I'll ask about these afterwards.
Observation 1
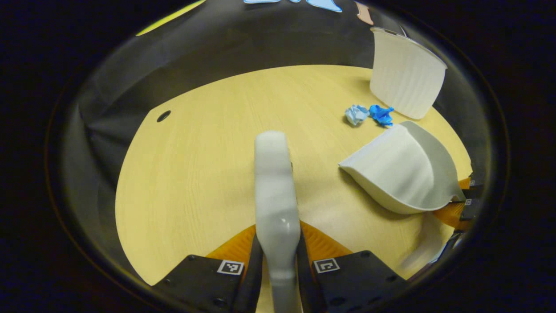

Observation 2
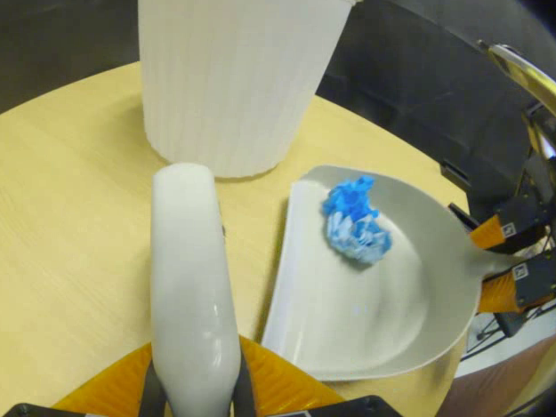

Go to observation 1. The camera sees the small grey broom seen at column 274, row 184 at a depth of 121 millimeters.
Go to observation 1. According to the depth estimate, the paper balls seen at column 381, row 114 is 222 millimeters from the camera.
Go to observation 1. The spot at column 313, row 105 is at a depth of 275 millimeters.
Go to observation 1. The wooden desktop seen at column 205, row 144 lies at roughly 231 millimeters from the camera.
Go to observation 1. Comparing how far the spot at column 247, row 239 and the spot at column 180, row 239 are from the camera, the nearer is the spot at column 247, row 239.
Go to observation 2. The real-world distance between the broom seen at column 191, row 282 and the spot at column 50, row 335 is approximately 119 millimeters.
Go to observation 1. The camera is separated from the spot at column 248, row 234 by 107 millimeters.
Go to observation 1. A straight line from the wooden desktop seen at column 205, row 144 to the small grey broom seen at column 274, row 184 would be 174 millimeters long.
